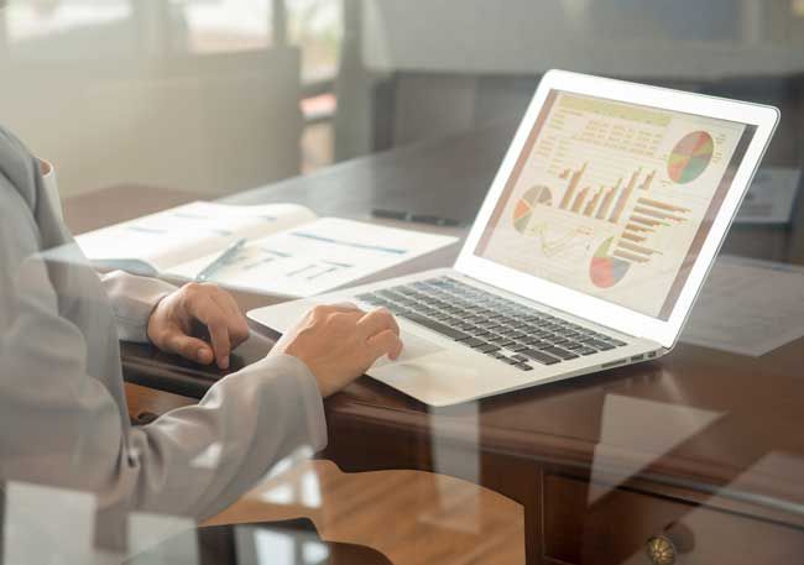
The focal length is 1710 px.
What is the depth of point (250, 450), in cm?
125.1
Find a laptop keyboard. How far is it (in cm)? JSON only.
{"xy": [491, 324], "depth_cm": 141.2}
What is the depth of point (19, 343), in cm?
116.5
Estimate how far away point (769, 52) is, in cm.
223.9
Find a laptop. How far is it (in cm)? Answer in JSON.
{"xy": [572, 241], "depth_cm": 148.2}
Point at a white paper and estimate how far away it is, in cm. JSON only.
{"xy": [317, 257], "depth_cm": 165.5}
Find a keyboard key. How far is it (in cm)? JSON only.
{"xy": [437, 327], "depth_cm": 141.7}
